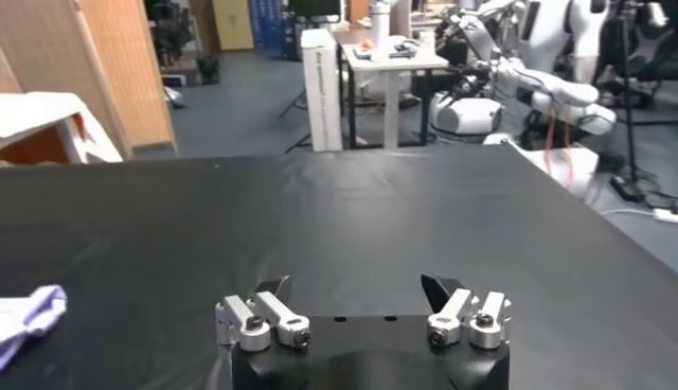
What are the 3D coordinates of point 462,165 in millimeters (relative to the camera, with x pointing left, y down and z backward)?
(-191, -56, -550)

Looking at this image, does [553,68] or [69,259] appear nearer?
[69,259]

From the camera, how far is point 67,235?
0.43 m

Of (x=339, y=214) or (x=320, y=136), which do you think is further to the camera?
(x=320, y=136)

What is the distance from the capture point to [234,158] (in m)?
0.60

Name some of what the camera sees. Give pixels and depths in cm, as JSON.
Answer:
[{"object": "T-shirt", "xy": [27, 312], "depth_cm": 29.0}]

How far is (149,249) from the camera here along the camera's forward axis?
0.40m

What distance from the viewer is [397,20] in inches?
88.10

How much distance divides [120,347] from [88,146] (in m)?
1.16

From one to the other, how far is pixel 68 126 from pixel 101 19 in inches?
54.00

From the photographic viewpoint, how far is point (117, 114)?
6.811ft

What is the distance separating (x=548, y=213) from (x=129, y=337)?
473 mm

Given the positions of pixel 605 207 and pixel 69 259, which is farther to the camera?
pixel 605 207

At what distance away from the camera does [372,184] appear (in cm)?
51.1

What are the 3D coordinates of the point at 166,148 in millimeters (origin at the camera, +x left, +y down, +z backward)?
(1359, -408, -2703)

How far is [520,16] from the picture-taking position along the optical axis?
1.71m

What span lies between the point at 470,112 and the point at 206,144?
82.78 inches

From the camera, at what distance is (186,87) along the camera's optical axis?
4635 mm
